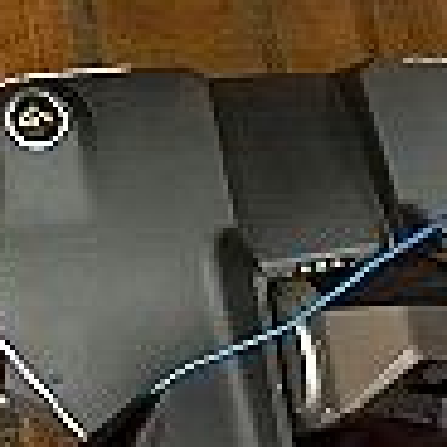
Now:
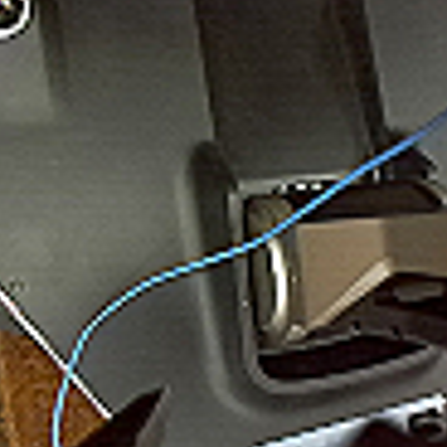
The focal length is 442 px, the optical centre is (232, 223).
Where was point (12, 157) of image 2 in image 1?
[52, 254]
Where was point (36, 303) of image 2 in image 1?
[74, 394]
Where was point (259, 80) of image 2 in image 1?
[274, 165]
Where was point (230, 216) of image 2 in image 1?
[257, 300]
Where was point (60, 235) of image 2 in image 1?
[97, 326]
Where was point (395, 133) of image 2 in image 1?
[406, 206]
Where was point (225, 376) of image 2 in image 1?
out of view
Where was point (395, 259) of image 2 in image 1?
[422, 347]
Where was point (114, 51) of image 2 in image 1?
[142, 151]
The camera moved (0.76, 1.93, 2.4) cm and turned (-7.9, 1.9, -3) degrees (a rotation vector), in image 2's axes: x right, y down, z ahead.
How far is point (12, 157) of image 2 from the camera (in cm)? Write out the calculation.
Match in image 1: (52, 254)
Lens distortion: small
With the camera's turn undone = (52, 254) rotated by (7.9, -1.9, 3) degrees = (35, 183)
Shift in y = 183 - 157 = 26 px
Pixels from centre = 183 - 223 = -40 px
Depth = (focal length * move down - pixels from centre * move ahead) / shift = (442 * 1.93 - (-40) * 2.4) / 26 = (853.06 - (-96)) / 26 = 949.06 / 26 = 36.5 cm
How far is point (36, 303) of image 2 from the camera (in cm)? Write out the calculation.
Match in image 1: (74, 394)
Lens distortion: small
With the camera's turn undone = (74, 394) rotated by (7.9, -1.9, 3) degrees = (57, 320)
Shift in x = 57 - 36 = 21 px
Pixels from centre = 57 - 232 = -175 px
Depth = (focal length * move right - pixels from centre * move ahead) / shift = (442 * 0.76 - (-175) * 2.4) / 21 = (335.92 - (-420)) / 21 = 755.92 / 21 = 36.0 cm
